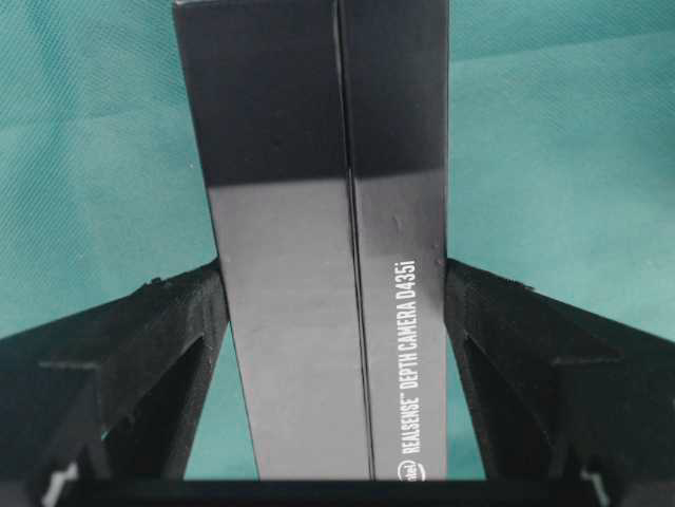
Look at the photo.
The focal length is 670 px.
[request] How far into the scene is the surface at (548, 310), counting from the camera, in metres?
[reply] 0.115 metres
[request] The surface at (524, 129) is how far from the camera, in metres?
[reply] 0.254 metres
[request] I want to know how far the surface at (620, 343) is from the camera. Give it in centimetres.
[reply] 9.8 centimetres
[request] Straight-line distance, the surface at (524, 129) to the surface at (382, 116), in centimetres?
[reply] 13.3 centimetres
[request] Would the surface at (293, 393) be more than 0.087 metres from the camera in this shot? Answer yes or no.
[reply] Yes
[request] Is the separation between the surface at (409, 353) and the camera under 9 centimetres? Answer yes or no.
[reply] No
